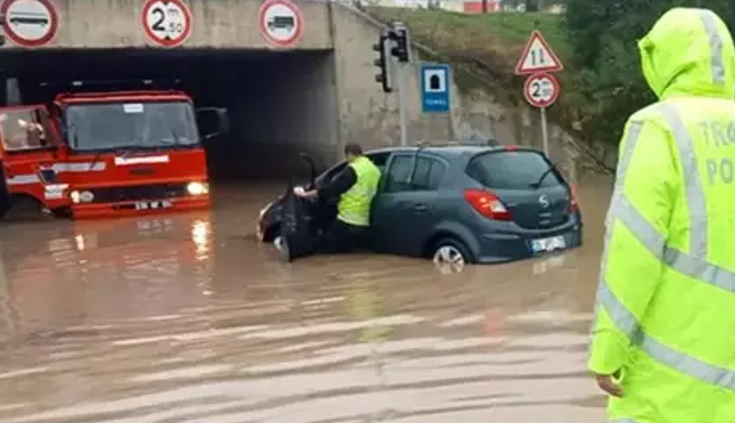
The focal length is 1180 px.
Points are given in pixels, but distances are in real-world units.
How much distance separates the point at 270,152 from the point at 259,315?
18772 millimetres

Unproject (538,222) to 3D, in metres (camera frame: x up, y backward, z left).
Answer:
(-0.11, -11.64, -1.68)

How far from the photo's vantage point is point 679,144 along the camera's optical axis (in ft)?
10.3

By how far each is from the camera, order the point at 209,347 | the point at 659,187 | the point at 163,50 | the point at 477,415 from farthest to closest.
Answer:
the point at 163,50 > the point at 209,347 > the point at 477,415 > the point at 659,187

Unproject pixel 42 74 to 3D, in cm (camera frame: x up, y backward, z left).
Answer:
(353, -3068, 838)

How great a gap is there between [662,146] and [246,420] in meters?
3.74

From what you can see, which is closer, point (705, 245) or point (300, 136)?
point (705, 245)

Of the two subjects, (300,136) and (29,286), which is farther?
(300,136)

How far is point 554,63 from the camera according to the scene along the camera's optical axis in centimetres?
1604

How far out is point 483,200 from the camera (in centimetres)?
1143

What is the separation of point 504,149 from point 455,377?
5.13m

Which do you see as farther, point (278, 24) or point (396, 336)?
point (278, 24)

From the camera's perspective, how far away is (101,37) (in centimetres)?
2170

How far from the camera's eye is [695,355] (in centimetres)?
316

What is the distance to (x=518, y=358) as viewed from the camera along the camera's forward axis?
759 centimetres

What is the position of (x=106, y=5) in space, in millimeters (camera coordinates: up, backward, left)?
(3749, -21729, 4767)

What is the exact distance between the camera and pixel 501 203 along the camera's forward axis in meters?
11.5

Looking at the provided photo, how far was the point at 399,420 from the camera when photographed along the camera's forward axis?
6.22 m

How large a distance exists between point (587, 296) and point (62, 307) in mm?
4592

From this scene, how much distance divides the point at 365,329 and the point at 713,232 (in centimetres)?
575

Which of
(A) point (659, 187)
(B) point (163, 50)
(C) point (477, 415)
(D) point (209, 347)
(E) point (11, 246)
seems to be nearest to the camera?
(A) point (659, 187)

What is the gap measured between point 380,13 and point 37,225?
34.2 feet

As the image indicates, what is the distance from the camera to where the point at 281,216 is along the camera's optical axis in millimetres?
14008
